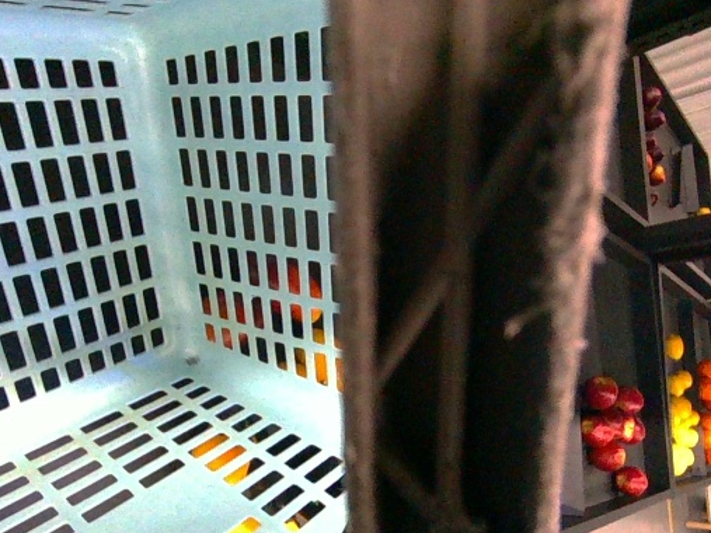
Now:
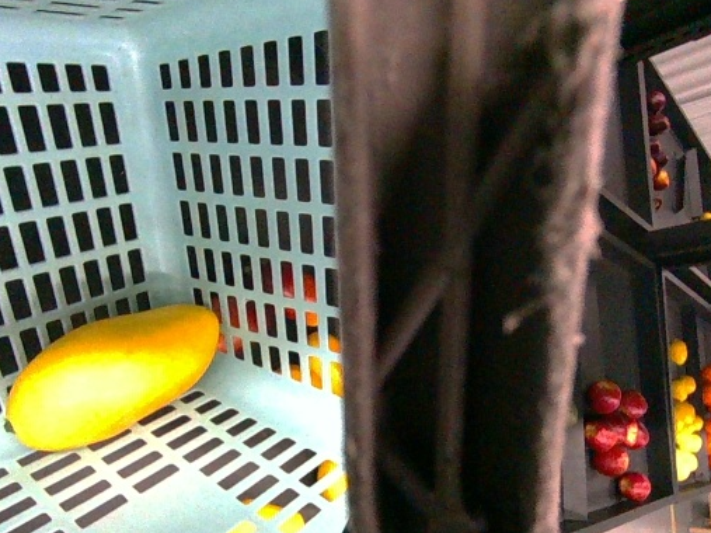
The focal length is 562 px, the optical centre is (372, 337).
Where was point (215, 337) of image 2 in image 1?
moved
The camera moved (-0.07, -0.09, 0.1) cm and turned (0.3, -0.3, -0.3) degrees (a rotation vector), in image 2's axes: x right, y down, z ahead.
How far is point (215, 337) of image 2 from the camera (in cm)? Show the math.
Same point in image 1: it moved, so can't triangulate
Depth: about 32.7 cm
